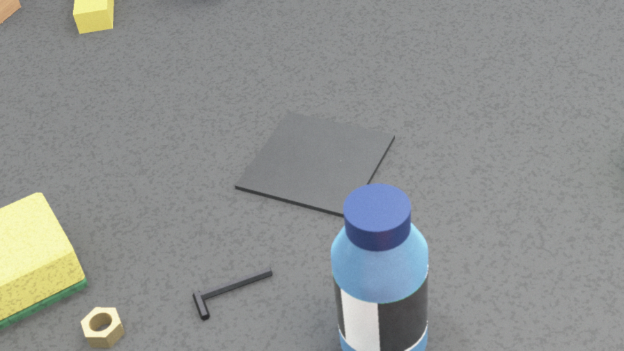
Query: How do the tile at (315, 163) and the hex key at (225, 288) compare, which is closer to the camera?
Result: hex key
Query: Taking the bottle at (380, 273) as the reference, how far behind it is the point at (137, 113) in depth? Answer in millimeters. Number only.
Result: 226
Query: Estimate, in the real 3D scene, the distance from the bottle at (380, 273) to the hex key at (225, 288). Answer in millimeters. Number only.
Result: 124
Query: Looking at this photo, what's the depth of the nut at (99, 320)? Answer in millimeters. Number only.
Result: 443
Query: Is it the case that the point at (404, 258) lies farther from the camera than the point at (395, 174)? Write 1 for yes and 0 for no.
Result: 0
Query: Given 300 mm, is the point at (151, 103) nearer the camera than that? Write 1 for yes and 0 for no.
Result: 0
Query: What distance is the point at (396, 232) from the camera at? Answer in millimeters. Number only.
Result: 350
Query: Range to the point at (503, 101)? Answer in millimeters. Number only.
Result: 558
